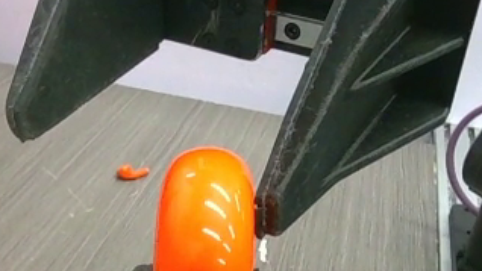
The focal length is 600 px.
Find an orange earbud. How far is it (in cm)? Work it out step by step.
Location: (205, 214)
Endpoints: (155, 258), (253, 258)
Span in pixels = 253 - 155 = 98 px
Physical span ≈ 1.9 cm
Depth = focal length · physical span / span in pixels = 600 · 1.9 / 98 = 11.6 cm
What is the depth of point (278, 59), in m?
0.759
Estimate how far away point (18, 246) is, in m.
0.508
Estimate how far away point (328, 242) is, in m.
0.540
